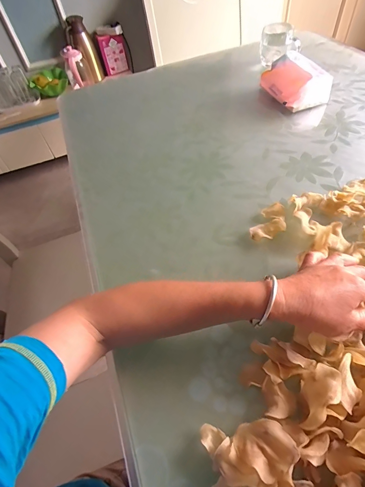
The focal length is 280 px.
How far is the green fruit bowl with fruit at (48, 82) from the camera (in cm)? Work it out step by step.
Edge pixels: (30, 87), (65, 72)
Physical size ≈ 19.4 cm
Size in the image = √((65 − 30)² + (87 − 72)²) = 38 px
Distance = focal length × physical size ÷ size in the image = 280 × 19.4 ÷ 38 = 142.9 cm
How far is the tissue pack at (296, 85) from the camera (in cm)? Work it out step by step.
Edge pixels: (274, 62), (326, 103)
Physical size ≈ 14.8 cm
Size in the image = √((326 − 274)² + (103 − 62)²) = 66 px
Distance = focal length × physical size ÷ size in the image = 280 × 14.8 ÷ 66 = 62.8 cm
